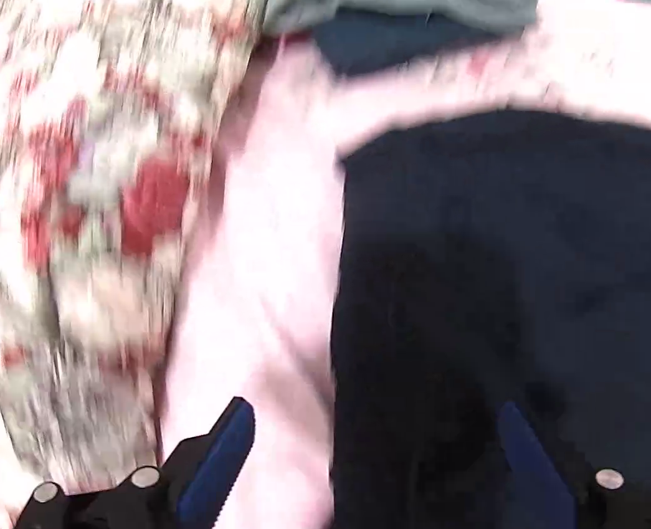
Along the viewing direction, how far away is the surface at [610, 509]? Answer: 2.0 in.
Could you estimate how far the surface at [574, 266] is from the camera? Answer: 8.6 in.
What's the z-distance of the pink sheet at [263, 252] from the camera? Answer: 11.7 in.
